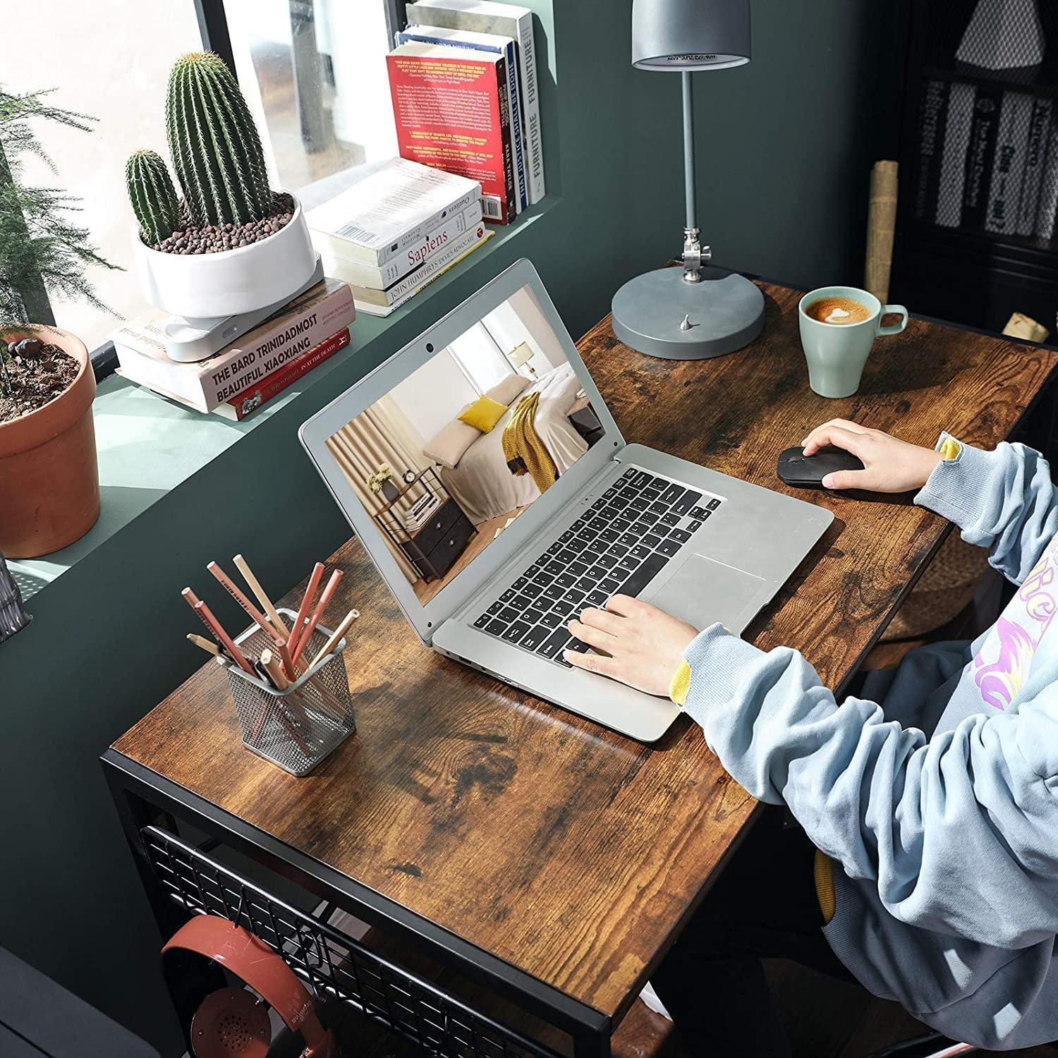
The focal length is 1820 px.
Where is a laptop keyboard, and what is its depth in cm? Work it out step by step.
Location: (597, 561)
Opposite edges: (497, 637), (692, 489)
Size in pixels = √((692 - 497)² + (637 - 489)²) = 245 px
Actual size ≈ 23.0 cm
Depth = focal length · actual size / size in pixels = 1820 · 23.0 / 245 = 170.9 cm
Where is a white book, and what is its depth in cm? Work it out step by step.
Location: (511, 82)
Opposite edges: (439, 25), (528, 203)
Size in pixels = √((528 - 439)² + (203 - 25)²) = 199 px
Actual size ≈ 21.7 cm
Depth = focal length · actual size / size in pixels = 1820 · 21.7 / 199 = 198.5 cm
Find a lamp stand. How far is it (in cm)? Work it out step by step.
Location: (688, 292)
Opposite edges: (688, 357), (690, 74)
Size in pixels = √((690 - 688)² + (357 - 74)²) = 283 px
Actual size ≈ 31.3 cm
Depth = focal length · actual size / size in pixels = 1820 · 31.3 / 283 = 201.3 cm
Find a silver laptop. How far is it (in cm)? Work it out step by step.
Location: (537, 501)
Opposite edges: (346, 391), (744, 624)
Size in pixels = √((744 - 346)² + (624 - 391)²) = 461 px
Actual size ≈ 42.9 cm
Depth = focal length · actual size / size in pixels = 1820 · 42.9 / 461 = 169.4 cm
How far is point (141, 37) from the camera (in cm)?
188.0
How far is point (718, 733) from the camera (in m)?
1.494
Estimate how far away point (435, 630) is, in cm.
165.4
